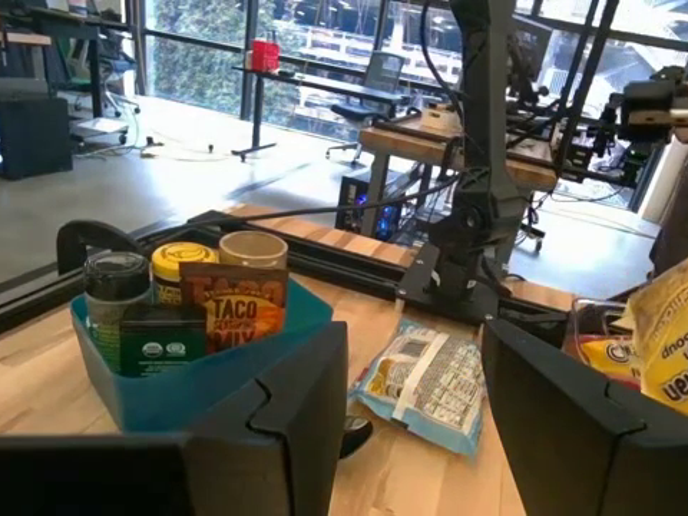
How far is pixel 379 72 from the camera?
4.427 meters

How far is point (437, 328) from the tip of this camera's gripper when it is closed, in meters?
0.449

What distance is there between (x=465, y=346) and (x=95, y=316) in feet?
1.040

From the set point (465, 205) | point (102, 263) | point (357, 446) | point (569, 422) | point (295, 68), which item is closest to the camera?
point (569, 422)

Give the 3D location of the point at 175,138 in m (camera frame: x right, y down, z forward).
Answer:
(-1.646, -1.179, 4.712)

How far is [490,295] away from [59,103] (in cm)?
363.2

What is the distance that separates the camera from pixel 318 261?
2.122 ft

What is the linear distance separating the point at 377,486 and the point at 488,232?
0.969 feet

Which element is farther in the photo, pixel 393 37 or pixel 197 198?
pixel 393 37

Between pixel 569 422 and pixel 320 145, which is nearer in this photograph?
pixel 569 422

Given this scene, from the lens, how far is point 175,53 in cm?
524.4

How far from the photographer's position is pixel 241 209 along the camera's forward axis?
2.586 feet

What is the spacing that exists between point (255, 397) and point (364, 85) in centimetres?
471.8

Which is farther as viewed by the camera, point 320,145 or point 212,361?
point 320,145

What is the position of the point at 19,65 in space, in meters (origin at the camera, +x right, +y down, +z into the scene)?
(-2.274, -1.356, 3.436)

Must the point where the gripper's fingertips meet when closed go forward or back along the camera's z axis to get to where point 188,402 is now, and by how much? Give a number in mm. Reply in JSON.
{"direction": "forward", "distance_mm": 239}

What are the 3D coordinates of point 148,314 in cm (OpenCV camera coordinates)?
(-14.2, 4.1, 34.9)

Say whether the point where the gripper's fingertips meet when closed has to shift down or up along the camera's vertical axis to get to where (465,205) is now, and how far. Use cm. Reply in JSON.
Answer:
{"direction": "up", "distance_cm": 7.9}

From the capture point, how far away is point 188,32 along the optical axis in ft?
16.684

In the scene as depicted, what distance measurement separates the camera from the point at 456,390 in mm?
385

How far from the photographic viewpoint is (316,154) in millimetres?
4948

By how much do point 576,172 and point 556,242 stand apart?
172.8cm

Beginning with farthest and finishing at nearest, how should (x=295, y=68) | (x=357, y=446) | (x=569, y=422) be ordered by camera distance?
(x=295, y=68)
(x=357, y=446)
(x=569, y=422)

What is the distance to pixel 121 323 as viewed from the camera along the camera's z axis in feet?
1.112

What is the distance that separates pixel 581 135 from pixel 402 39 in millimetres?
2600

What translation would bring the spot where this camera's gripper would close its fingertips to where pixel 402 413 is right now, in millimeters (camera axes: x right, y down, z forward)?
(30, 108, 270)

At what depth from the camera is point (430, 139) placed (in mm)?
1873
